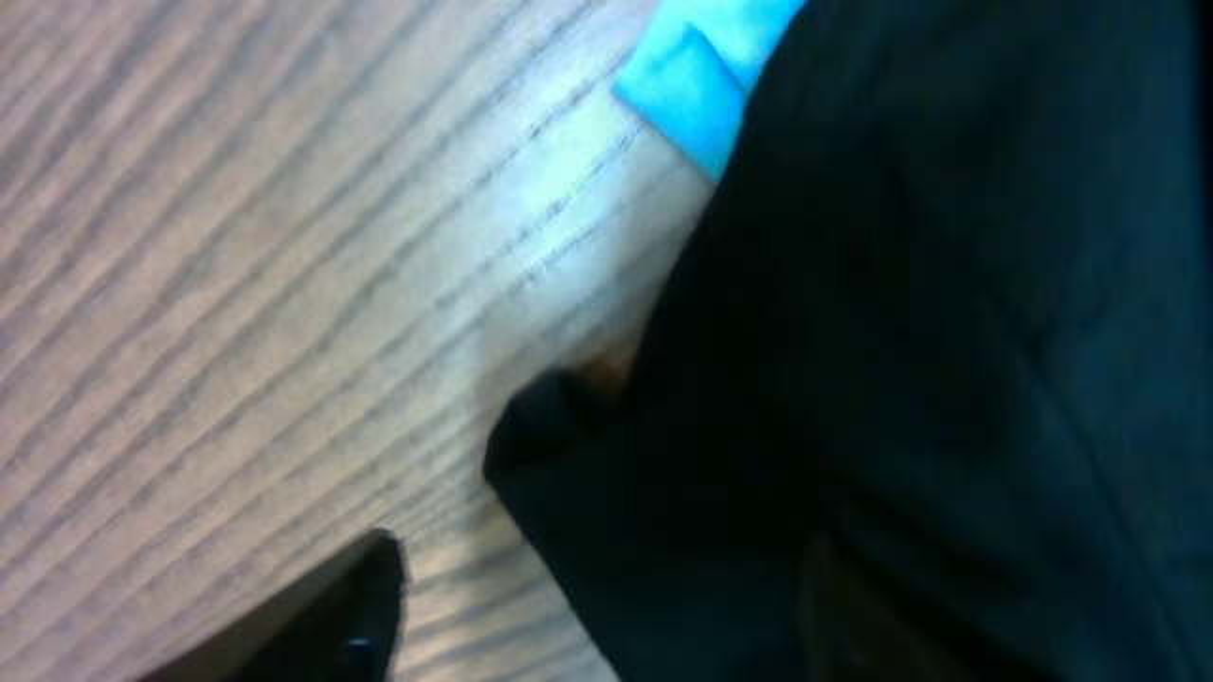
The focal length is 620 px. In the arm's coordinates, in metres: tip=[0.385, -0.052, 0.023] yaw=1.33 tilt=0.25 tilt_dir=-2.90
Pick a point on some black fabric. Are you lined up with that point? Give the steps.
Black fabric: pixel (920, 394)
Where the gripper would land: (615, 496)
Offset right in the image ~ 0.049 m
Offset up in the image ~ 0.026 m
Image right, in the arm's axes = (cos(yaw), sin(yaw)) = (cos(1.33), sin(1.33)) = (0.238, 0.971)
Image up, in the arm's axes = (-sin(yaw), cos(yaw)) = (-0.971, 0.238)
Move = offset right * image right + offset up * image up = 0.049 * (0.238, 0.971) + 0.026 * (-0.971, 0.238) = (-0.014, 0.054) m
Goal = tip + move = (0.385, -0.052) + (-0.014, 0.054) = (0.371, 0.002) m
Length of the move = sqrt((-0.014)**2 + 0.054**2) = 0.056 m
Lined up (within 0.02 m)? 0.056 >= 0.02, so no
